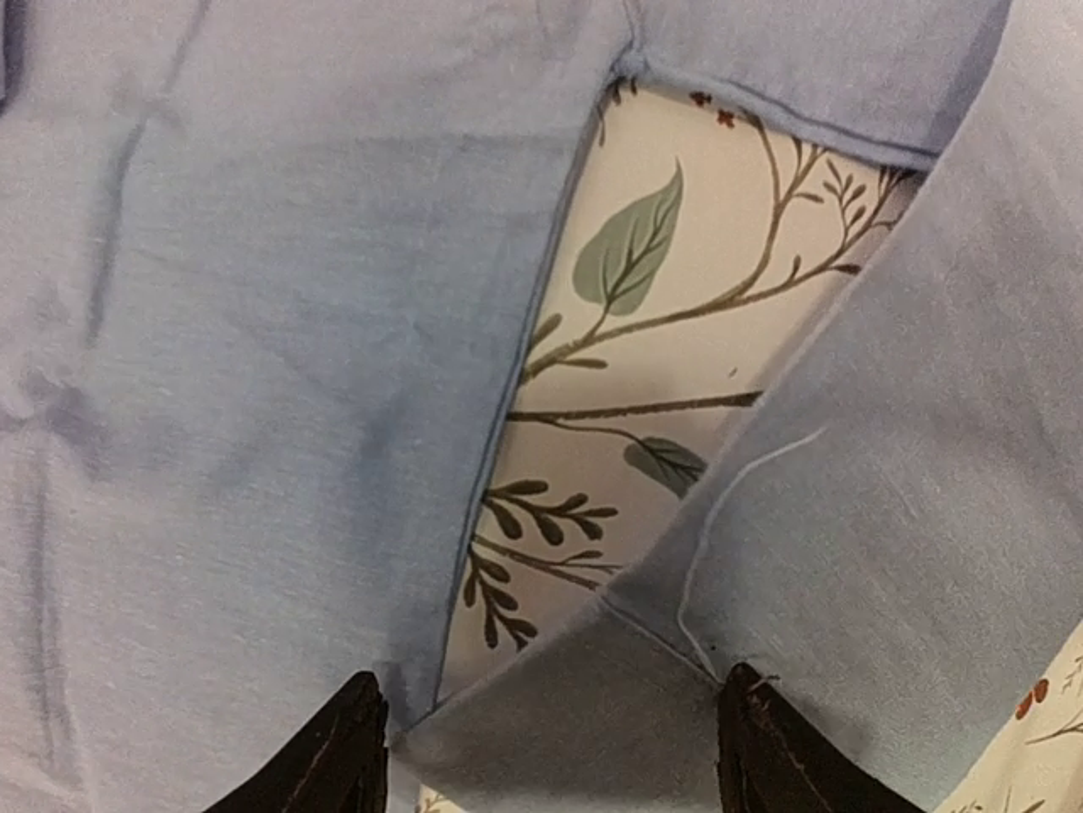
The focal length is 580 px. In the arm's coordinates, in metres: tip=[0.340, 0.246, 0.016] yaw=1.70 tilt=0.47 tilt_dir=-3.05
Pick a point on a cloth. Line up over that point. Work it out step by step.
Cloth: at (874, 546)
Going straight down, the gripper lands at: (552, 685)
Offset right in the picture ~ 0.065 m
Offset up in the picture ~ 0.022 m
Picture right, in the arm's axes = (cos(yaw), sin(yaw)) = (cos(1.70), sin(1.70)) = (-0.129, 0.992)
Picture up, in the arm's axes = (-sin(yaw), cos(yaw)) = (-0.992, -0.129)
Move = offset right * picture right + offset up * picture up = 0.065 * (-0.129, 0.992) + 0.022 * (-0.992, -0.129) = (-0.030, 0.062) m
Target = tip + move = (0.340, 0.246) + (-0.030, 0.062) = (0.310, 0.308) m
Length of the move = sqrt((-0.030)**2 + 0.062**2) = 0.069 m
Lined up before moving (within 0.02 m)? 0.069 >= 0.02, so no
